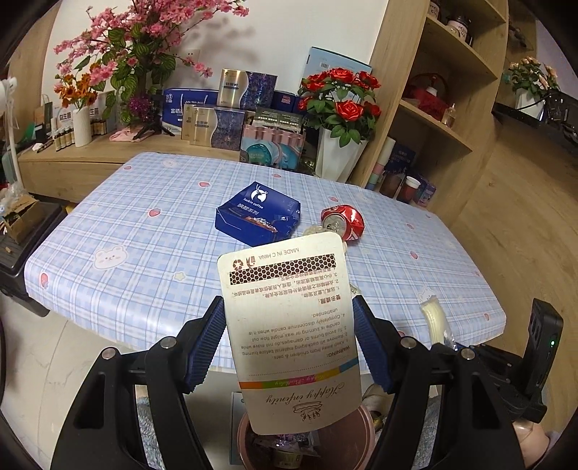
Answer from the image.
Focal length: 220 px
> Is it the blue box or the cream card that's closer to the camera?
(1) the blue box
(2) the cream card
(2) the cream card
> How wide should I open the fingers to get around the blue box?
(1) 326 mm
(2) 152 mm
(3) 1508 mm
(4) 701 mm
(2) 152 mm
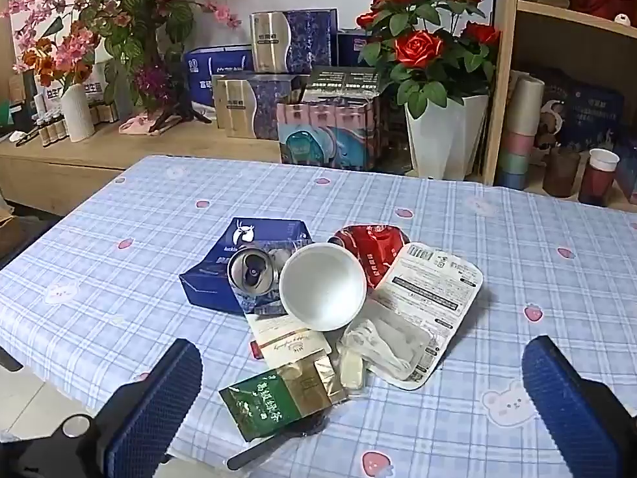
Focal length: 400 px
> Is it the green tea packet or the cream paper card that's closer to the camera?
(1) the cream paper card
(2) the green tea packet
(2) the green tea packet
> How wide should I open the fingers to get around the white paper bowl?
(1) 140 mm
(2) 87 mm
(2) 87 mm
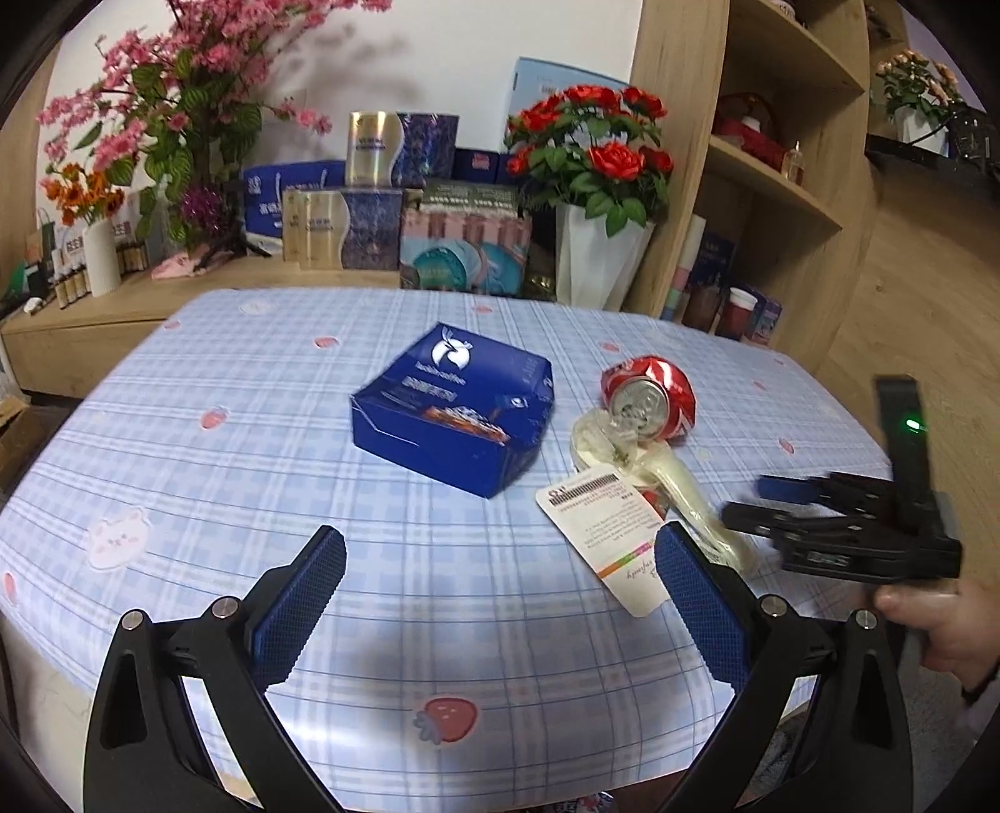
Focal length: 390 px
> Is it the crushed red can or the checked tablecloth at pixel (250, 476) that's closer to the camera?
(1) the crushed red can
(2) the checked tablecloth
(2) the checked tablecloth
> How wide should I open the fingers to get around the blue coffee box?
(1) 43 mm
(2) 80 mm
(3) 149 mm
(3) 149 mm
